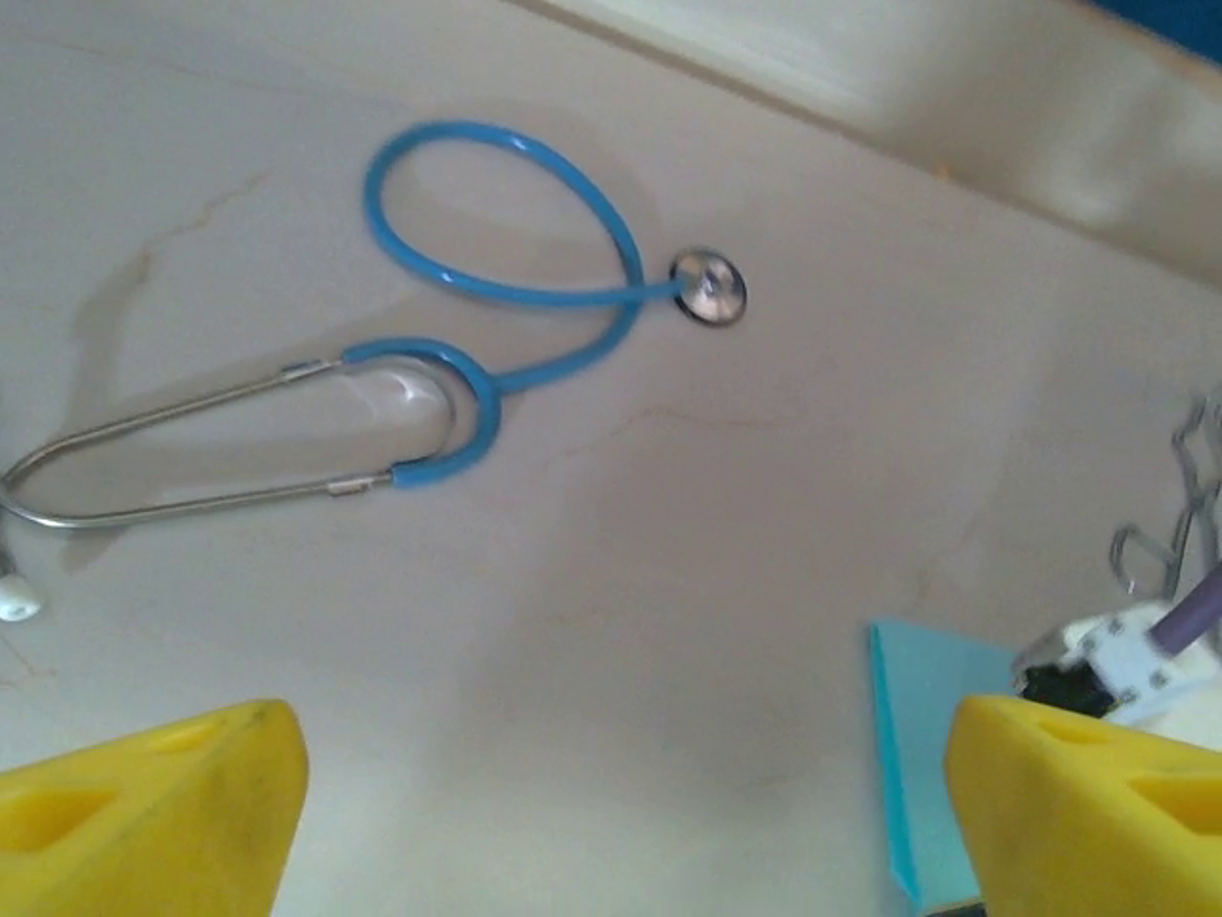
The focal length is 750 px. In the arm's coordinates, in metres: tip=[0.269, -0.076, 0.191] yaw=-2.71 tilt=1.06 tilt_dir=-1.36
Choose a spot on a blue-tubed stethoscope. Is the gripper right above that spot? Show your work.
Blue-tubed stethoscope: at (707, 285)
Going straight down, the gripper lands at: (417, 859)
Error right in the picture ≈ 0.115 m
Error up in the picture ≈ 0.275 m
Picture right, in the arm's axes = (cos(yaw), sin(yaw)) = (cos(-2.71), sin(-2.71)) = (-0.908, -0.418)
Picture up, in the arm's axes = (-sin(yaw), cos(yaw)) = (0.418, -0.908)
Move = error right × picture right + error up × picture up = 0.115 × (-0.908, -0.418) + 0.275 × (0.418, -0.908) = (0.011, -0.298) m
Target = tip + move = (0.269, -0.076) + (0.011, -0.298) = (0.280, -0.374) m
Length of the move = √(0.011² + (-0.298)²) = 0.298 m
Lined up (within 0.02 m)? 0.298 ≥ 0.02, so no
